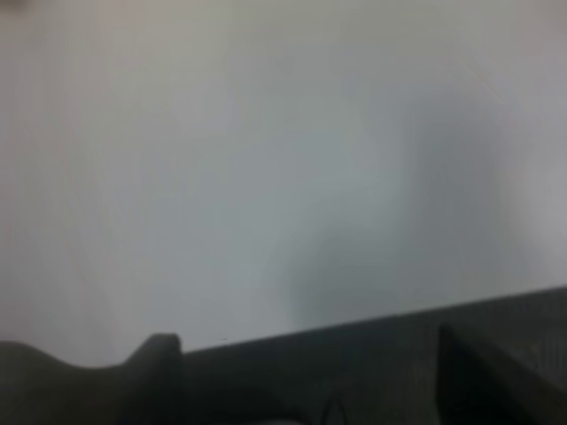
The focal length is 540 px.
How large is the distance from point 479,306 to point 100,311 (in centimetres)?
21.9

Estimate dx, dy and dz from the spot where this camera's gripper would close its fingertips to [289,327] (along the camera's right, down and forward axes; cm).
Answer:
(0.0, 3.6, 19.0)

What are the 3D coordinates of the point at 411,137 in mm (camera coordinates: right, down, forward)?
(75, -45, 321)

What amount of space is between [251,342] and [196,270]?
5.3 cm

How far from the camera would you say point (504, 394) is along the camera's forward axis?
0.086m

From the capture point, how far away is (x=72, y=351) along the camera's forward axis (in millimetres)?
322

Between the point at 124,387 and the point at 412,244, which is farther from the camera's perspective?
the point at 412,244

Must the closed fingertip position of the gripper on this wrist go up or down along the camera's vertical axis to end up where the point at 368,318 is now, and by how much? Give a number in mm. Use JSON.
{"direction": "down", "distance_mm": 30}

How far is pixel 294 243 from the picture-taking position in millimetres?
318

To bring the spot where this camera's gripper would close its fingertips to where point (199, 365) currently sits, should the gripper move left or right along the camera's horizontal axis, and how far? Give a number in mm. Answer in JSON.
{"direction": "left", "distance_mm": 52}

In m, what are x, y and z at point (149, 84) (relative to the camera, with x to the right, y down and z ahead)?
(-0.086, -0.081, 0.342)

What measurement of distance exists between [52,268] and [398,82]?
0.778 ft

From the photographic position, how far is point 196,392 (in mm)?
316

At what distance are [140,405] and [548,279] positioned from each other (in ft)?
0.888

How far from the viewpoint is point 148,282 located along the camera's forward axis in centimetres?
32.3

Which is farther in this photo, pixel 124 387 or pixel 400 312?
pixel 400 312

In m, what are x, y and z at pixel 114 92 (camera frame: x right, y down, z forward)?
(-0.108, -0.076, 0.343)

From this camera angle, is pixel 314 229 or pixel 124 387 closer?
pixel 124 387

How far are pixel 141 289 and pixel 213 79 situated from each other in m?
0.137

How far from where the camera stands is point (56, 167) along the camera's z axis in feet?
1.113

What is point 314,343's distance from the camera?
12.14 inches

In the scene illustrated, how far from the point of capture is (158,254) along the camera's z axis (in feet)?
1.066

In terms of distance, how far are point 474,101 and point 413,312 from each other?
12.9 cm

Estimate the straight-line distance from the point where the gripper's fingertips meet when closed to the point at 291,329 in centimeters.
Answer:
19.4

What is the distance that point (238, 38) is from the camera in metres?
0.341
